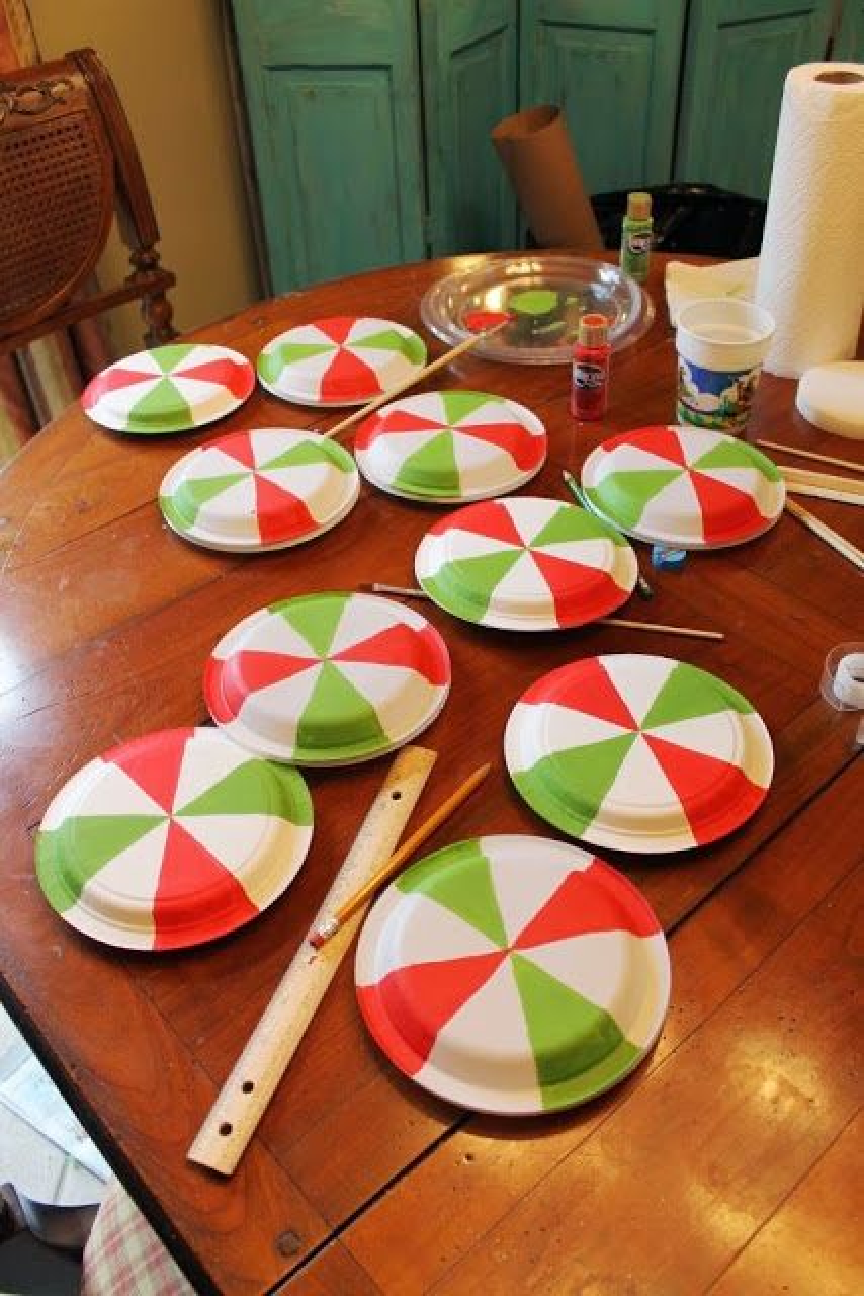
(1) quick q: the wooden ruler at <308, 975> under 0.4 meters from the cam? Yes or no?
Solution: no
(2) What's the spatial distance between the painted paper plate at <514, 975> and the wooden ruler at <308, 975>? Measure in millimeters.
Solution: 124 millimeters
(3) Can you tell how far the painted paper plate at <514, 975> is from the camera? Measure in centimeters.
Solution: 87.5 centimeters
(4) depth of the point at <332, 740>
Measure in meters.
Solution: 1.021 meters
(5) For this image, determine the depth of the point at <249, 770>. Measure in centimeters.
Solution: 99.7 centimeters
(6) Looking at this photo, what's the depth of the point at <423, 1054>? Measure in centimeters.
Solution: 85.5 centimeters
